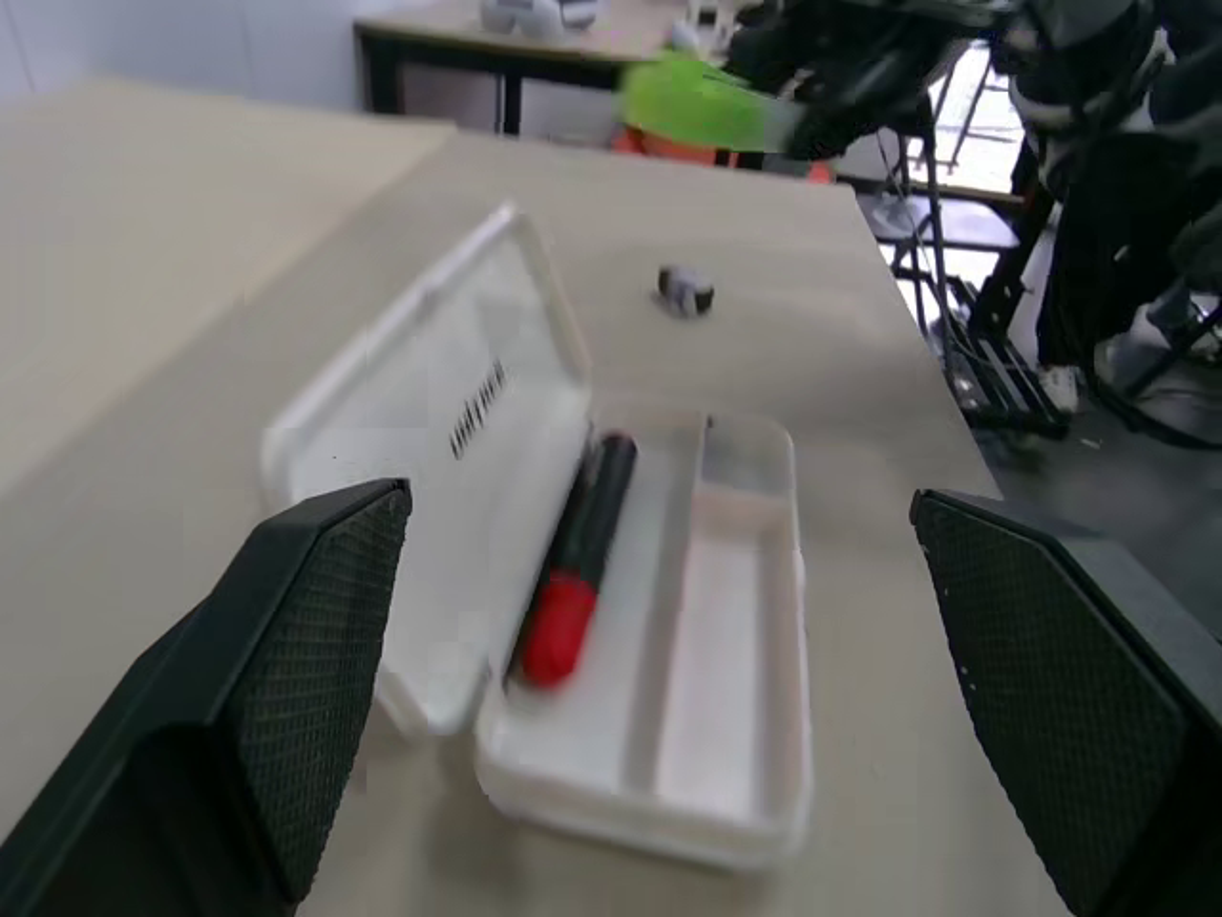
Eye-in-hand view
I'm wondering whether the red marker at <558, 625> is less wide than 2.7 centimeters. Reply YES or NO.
YES
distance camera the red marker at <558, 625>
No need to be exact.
It's about 0.22 meters away.
